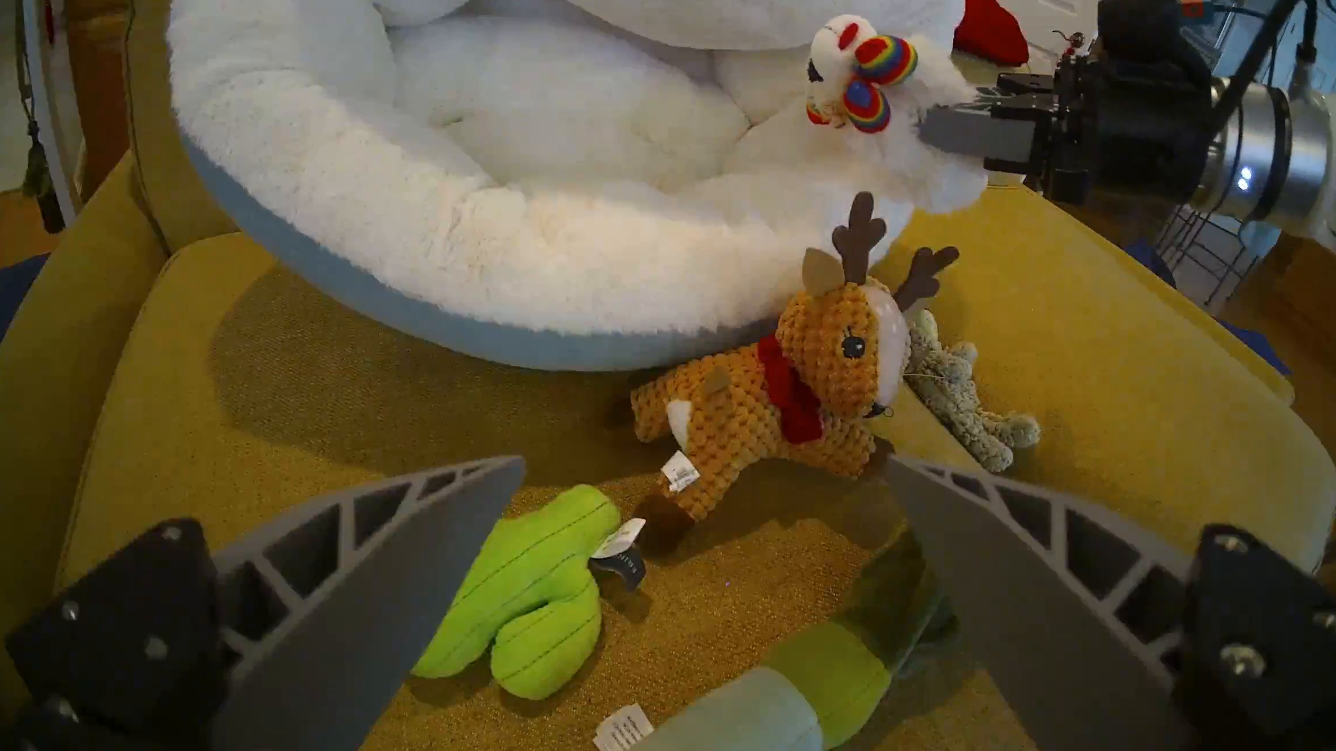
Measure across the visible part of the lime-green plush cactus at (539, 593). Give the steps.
Actual size ≈ 8.6 cm
Edges: (494, 675), (598, 490)
Size in the image = √((598 − 494)² + (675 − 490)²) = 212 px
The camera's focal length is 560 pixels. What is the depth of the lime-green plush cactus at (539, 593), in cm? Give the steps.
Distance = focal length × actual size ÷ size in the image = 560 × 8.6 ÷ 212 = 22.7 cm
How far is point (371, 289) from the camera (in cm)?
24.2
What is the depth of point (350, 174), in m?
0.24
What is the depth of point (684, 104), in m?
0.47
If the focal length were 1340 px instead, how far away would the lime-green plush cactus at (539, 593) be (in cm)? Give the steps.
Distance = focal length × actual size ÷ size in the image = 1340 × 8.6 ÷ 212 = 54.4 cm
